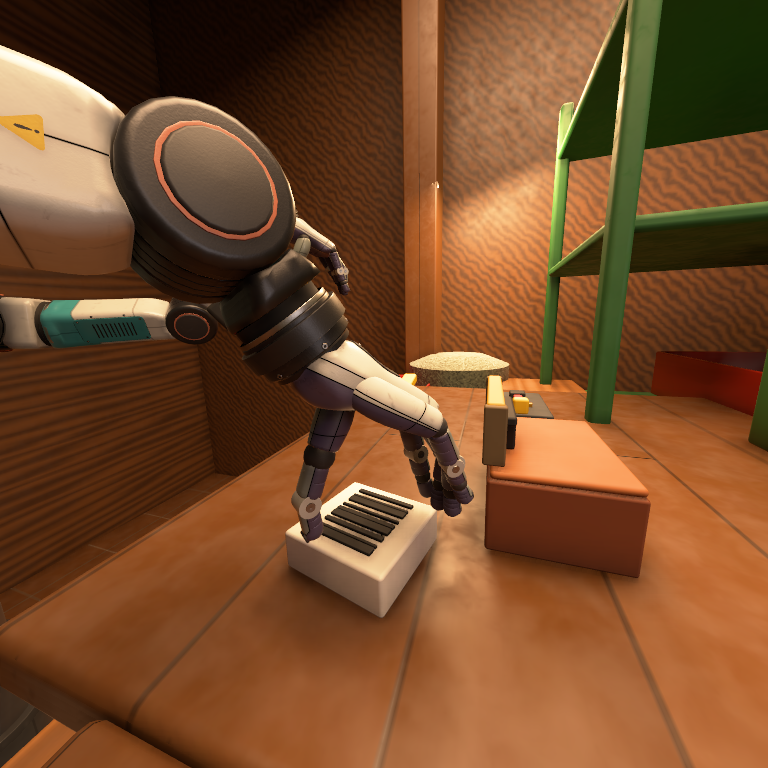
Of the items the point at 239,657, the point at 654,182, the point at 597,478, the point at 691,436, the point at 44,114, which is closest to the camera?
the point at 44,114

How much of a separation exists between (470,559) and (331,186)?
1.984 m

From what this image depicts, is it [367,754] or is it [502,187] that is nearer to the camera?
[367,754]

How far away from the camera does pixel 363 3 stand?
5.042ft

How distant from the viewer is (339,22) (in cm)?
158.7

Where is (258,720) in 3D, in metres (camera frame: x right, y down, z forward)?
(-0.068, 0.182, 0.170)

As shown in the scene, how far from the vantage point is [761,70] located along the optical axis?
69.3 cm

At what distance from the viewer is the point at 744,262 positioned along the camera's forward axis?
92.0 centimetres

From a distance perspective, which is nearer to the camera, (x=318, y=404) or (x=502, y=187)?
(x=318, y=404)

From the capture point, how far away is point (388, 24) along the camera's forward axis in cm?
152.1

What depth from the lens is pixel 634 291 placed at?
142.0 cm

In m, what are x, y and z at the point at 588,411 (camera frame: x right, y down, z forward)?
(0.411, 0.055, 0.631)

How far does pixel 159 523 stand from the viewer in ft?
6.184

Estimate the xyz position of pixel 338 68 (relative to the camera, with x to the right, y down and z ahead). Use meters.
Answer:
(-0.236, -1.638, 1.630)

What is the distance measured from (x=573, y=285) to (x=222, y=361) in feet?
7.283

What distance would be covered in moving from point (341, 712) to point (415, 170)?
1600 millimetres

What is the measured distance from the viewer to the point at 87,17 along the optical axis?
63.84 inches

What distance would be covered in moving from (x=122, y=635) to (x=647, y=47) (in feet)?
3.161

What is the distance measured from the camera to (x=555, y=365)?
5.187ft

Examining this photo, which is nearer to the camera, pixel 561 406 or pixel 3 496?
pixel 561 406

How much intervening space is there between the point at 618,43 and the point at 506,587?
0.975m

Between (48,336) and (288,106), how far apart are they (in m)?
1.862

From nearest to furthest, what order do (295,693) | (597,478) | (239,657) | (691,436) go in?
(295,693) < (239,657) < (597,478) < (691,436)
